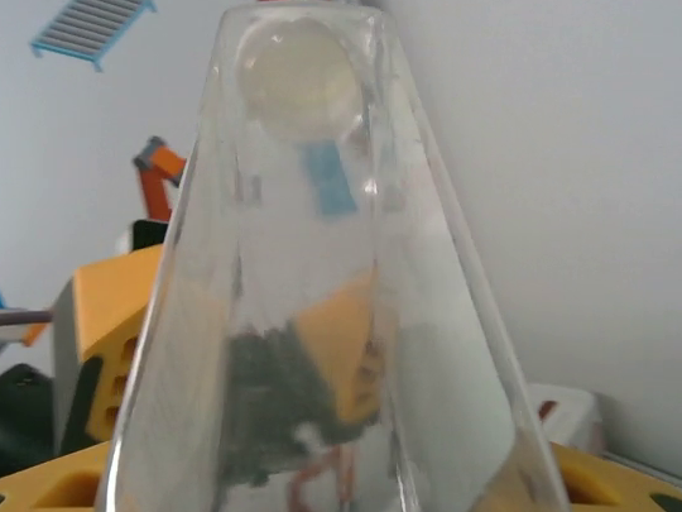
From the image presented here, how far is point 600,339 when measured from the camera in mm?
729

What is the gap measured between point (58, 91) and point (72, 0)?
0.12 m

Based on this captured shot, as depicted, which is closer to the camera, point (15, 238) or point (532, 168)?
point (15, 238)

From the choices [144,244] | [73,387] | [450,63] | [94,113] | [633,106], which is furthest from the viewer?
[450,63]

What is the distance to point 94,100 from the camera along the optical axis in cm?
65.5

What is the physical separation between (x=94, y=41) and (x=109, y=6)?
0.05m

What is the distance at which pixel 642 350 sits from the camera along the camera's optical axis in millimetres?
678

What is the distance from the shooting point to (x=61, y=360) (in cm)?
14.6

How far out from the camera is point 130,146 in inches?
26.61

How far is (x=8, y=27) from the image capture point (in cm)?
61.2

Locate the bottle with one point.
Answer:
[320,335]

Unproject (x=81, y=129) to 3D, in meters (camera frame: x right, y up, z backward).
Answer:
(-0.347, 0.169, -0.648)

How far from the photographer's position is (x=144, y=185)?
685mm

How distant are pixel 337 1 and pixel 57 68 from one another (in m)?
0.44

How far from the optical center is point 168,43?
69.9cm

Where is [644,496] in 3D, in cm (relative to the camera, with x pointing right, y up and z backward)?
(3.9, -3.1, -6.5)

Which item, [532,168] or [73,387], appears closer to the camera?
[73,387]

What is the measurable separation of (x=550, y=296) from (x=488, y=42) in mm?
384
